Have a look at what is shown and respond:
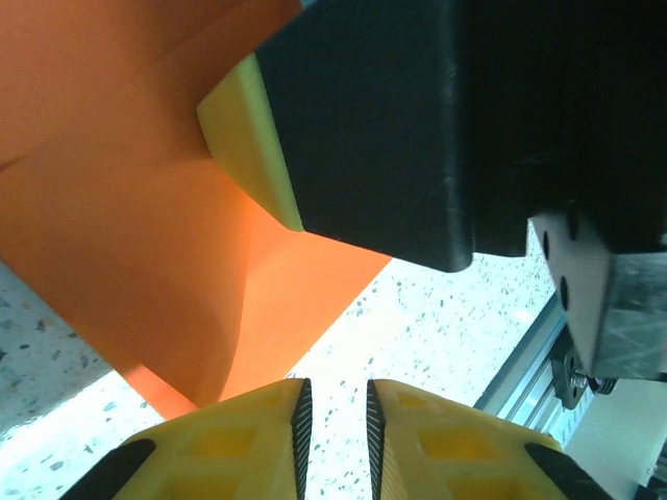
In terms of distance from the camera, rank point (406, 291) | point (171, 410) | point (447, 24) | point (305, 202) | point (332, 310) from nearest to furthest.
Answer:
1. point (447, 24)
2. point (305, 202)
3. point (171, 410)
4. point (332, 310)
5. point (406, 291)

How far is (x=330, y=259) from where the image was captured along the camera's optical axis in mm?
141

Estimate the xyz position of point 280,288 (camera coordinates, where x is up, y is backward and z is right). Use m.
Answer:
(-0.012, -0.130, -0.017)

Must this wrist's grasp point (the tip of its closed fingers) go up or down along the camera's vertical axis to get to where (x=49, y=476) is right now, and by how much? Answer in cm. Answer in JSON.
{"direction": "down", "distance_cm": 2.0}

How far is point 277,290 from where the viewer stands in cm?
12.9

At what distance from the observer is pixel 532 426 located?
294 millimetres

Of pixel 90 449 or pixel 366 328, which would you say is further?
pixel 366 328

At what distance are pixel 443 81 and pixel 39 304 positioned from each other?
0.095 metres

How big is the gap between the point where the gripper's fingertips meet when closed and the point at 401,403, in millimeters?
21

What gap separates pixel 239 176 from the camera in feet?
0.312

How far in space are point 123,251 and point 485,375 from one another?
204mm

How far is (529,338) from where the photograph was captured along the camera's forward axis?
0.262 meters

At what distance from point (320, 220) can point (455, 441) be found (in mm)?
48

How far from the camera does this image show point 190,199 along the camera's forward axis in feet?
0.348

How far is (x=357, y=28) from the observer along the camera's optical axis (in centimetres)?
6.1

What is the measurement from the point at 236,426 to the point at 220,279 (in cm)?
5.3

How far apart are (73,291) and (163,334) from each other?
2.5 centimetres

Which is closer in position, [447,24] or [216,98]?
[447,24]

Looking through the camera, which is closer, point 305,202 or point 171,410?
point 305,202

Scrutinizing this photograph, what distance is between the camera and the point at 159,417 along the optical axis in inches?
4.40

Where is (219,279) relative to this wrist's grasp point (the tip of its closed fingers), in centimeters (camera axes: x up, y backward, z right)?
(2.6, -2.3, -3.4)

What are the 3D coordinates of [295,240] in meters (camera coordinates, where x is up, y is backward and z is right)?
(0.003, -0.130, -0.012)

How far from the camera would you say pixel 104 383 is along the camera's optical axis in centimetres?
10.1

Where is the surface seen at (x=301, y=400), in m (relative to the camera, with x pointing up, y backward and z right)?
(-0.029, -0.078, -0.006)

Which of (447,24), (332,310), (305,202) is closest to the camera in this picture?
(447,24)

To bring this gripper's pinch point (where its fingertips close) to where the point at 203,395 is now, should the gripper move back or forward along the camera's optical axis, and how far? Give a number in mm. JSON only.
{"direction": "forward", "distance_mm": 26}
